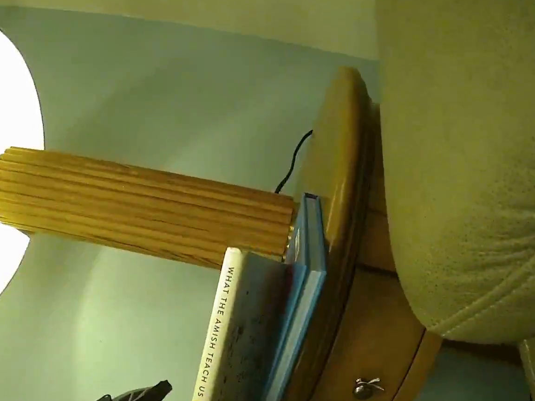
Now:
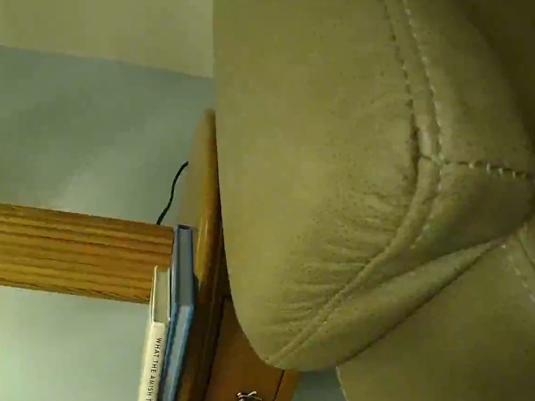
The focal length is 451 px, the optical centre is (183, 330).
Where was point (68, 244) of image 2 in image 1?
[182, 206]
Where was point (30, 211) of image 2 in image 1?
[145, 170]
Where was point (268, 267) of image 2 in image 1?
[469, 191]
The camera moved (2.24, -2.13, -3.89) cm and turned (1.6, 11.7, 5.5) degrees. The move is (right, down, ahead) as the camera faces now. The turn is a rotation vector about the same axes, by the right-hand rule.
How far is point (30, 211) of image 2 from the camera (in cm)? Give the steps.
Same point in image 1: (145, 170)
Lens distortion: small
With the camera's turn undone = (145, 170) rotated by (-1.6, -11.7, -5.5) degrees = (35, 187)
Disparity in y = 187 - 211 = -24 px
Pixels from centre = 187 - 330 = -143 px
Depth = (focal length * move down - pixels from centre * move ahead) / disparity = (451 * (-2.13) - (-143) * (-3.89)) / (-24) = (-960.63 - 556.27) / (-24) = -1516.9 / (-24) = 63.2 cm
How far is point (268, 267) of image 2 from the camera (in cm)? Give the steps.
Same point in image 1: (469, 191)
Lens distortion: too large to triangulate
Depth by eye: about 19.6 cm
